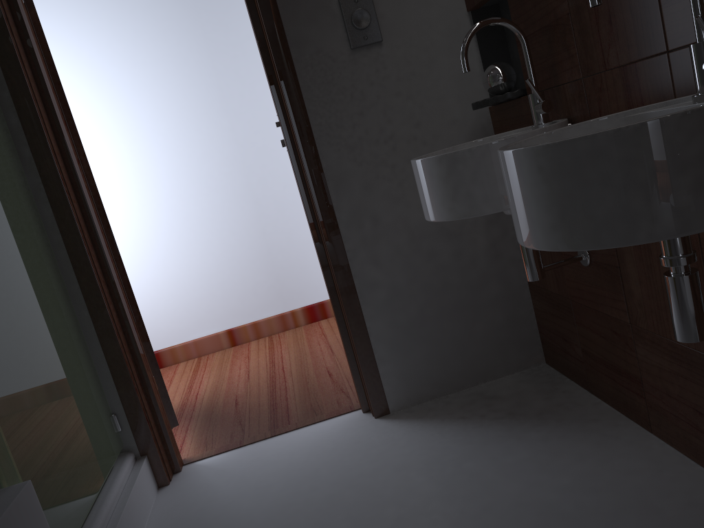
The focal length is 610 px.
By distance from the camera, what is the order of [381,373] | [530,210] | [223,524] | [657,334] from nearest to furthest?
1. [530,210]
2. [657,334]
3. [223,524]
4. [381,373]

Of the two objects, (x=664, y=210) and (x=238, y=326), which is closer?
(x=664, y=210)

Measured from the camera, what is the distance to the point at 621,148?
2.72 feet

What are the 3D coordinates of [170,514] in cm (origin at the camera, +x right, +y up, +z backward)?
(-57, -79, -191)

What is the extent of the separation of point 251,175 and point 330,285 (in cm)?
159

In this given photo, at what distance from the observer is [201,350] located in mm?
3634

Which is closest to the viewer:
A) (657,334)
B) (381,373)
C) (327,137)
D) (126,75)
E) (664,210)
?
(664,210)

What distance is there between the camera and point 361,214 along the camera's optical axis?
2077 mm

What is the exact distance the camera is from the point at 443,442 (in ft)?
6.21

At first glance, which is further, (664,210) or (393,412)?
(393,412)

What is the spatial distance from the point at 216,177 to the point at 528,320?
206cm

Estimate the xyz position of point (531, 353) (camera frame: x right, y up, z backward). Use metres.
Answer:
(0.66, -0.33, -2.24)

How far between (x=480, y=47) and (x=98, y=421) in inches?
68.4

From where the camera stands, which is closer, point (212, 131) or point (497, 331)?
point (497, 331)

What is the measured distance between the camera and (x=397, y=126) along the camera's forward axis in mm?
2050

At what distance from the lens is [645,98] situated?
49.7 inches

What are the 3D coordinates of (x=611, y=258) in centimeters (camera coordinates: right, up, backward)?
(67, 2, -157)

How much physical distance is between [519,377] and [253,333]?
6.21 feet

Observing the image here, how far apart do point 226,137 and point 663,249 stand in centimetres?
285

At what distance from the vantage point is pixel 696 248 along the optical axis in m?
1.24

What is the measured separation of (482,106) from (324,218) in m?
0.62

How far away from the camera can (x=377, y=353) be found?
7.07 feet

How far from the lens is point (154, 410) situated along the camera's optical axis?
215 cm
